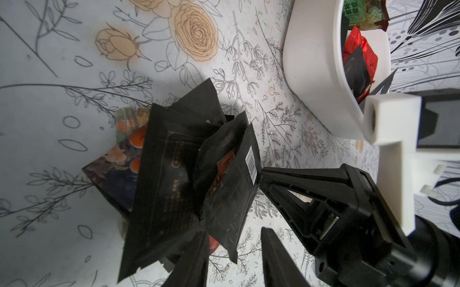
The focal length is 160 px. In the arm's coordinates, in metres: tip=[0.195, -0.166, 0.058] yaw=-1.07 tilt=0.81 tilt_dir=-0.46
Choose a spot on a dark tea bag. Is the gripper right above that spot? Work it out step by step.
Dark tea bag: pixel (227, 203)
Going straight down, the gripper lands at: (219, 226)
Gap right in the picture ≈ 0.009 m
Gap up in the picture ≈ 0.011 m
Picture right, in the arm's axes = (cos(yaw), sin(yaw)) = (cos(-1.07), sin(-1.07)) = (0.480, -0.877)
Picture up, in the arm's axes = (-sin(yaw), cos(yaw)) = (0.877, 0.480)
Move = gap right * picture right + gap up * picture up = 0.009 * (0.480, -0.877) + 0.011 * (0.877, 0.480) = (0.014, -0.003) m
New position = tip + move = (0.195, -0.166) + (0.014, -0.003) = (0.209, -0.169) m
Distance to move = sqrt(0.014^2 + (-0.003)^2) = 0.014 m
Lined up (within 0.02 m)? 0.014 < 0.02, so yes
